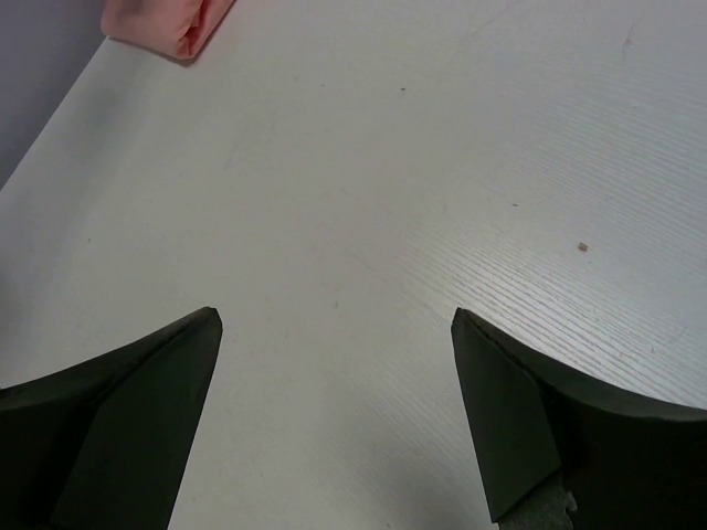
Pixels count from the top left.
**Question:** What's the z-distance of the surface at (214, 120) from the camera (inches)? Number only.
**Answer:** 19.0

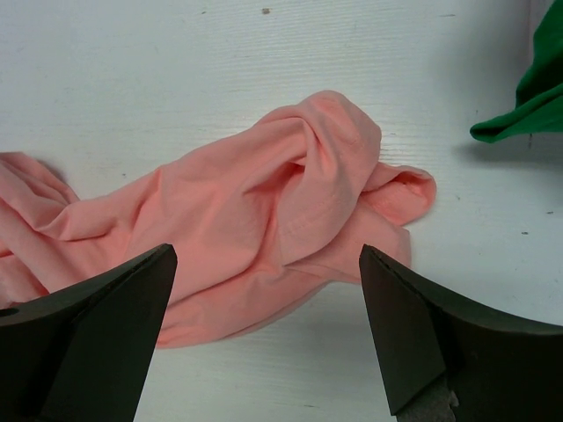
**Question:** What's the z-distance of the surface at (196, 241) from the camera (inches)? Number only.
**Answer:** 10.8

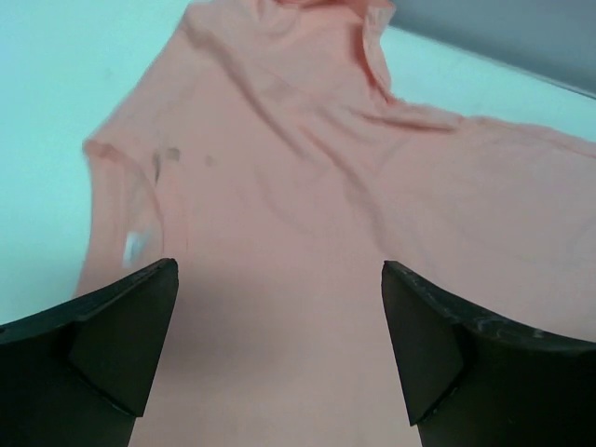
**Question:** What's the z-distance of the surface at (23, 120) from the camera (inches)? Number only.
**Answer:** 11.4

